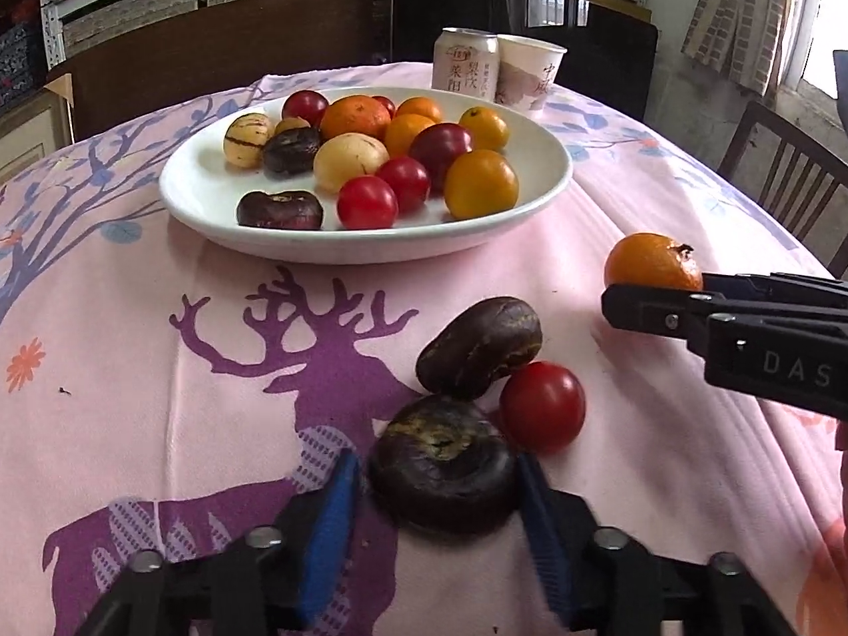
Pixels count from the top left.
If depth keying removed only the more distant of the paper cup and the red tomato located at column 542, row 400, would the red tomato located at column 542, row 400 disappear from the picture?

no

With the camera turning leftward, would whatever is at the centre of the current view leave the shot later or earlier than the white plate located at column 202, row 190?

earlier

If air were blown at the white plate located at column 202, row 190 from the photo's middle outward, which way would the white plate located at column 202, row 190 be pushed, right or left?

left

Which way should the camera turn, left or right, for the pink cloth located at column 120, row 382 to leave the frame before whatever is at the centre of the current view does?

right

